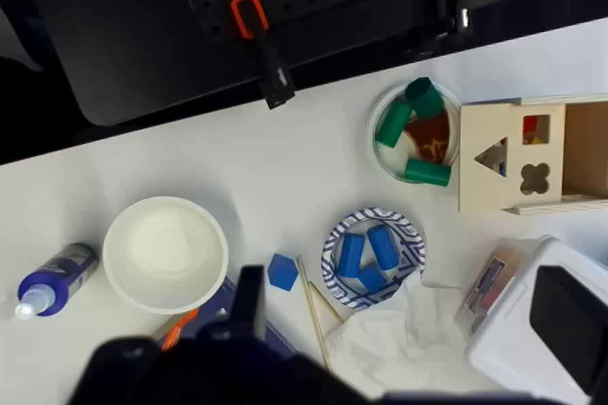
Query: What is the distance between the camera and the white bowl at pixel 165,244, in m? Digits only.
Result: 0.682
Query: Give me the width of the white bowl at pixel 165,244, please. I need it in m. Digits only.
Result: 0.156
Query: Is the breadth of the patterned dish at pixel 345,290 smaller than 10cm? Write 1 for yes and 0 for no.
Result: 0
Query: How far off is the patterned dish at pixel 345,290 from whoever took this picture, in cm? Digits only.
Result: 72.8
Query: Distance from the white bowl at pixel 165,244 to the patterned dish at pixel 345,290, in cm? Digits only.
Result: 26.4
